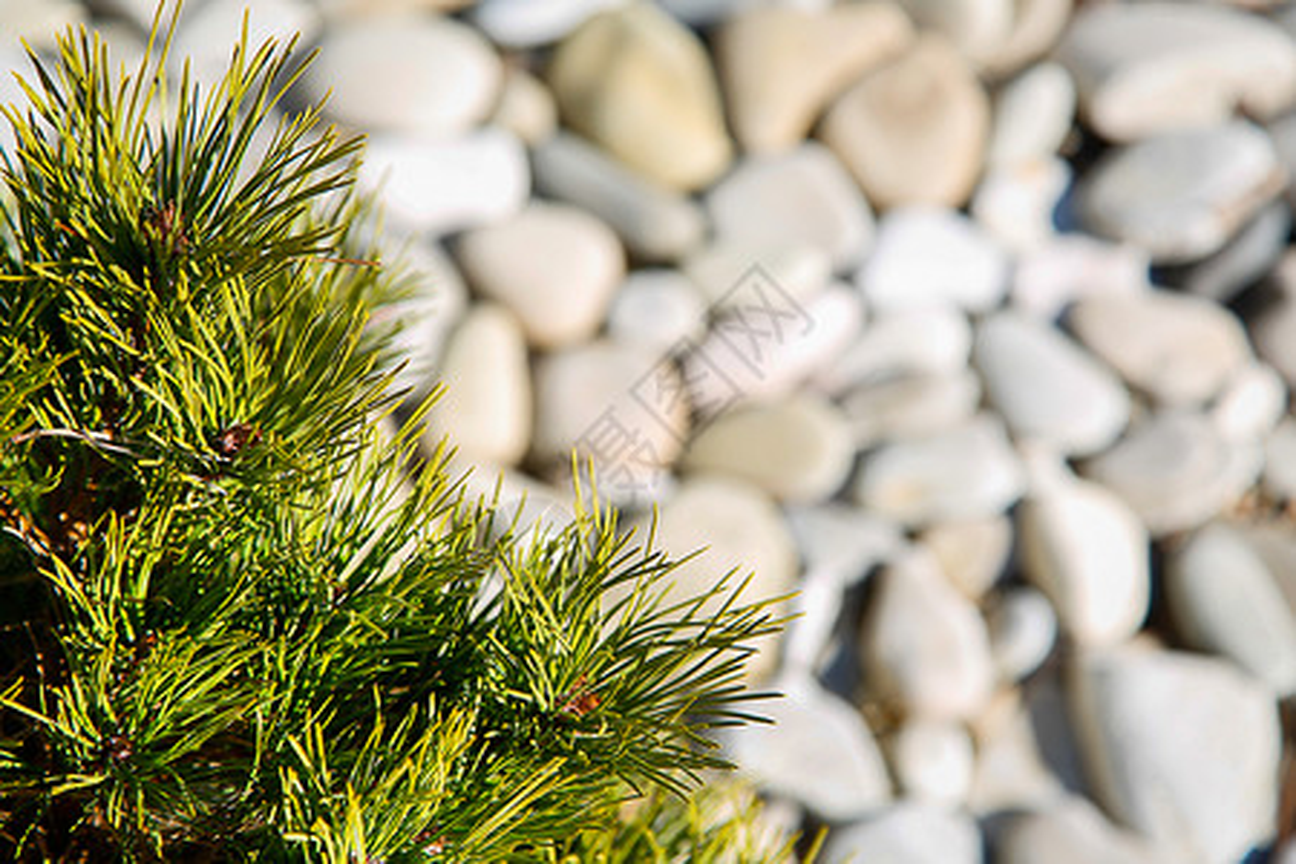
Looking through the camera, the smooth stone at (x=1182, y=191) is about 680 mm away.
Looking through the camera, the surface at (x=1208, y=396) is about 678 mm away.
Looking through the camera, the surface at (x=807, y=594) is about 635 mm away.
Looking through the camera, the surface at (x=727, y=154) is about 669 mm away.
